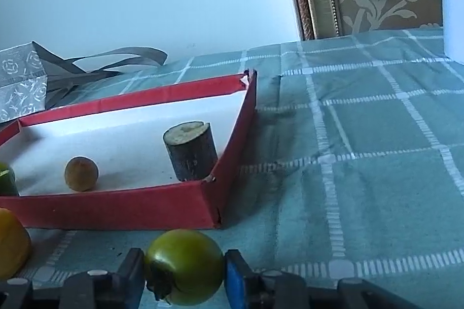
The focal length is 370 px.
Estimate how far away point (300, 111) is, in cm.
32.8
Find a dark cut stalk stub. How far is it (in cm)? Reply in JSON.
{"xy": [190, 151], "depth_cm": 25.3}
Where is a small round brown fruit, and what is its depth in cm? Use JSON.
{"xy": [82, 173], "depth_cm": 28.7}
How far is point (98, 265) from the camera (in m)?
0.217
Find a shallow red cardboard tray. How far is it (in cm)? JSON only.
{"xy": [118, 206], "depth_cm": 22.3}
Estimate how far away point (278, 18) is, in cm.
69.4
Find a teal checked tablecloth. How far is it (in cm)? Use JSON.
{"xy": [418, 169], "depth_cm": 20.8}
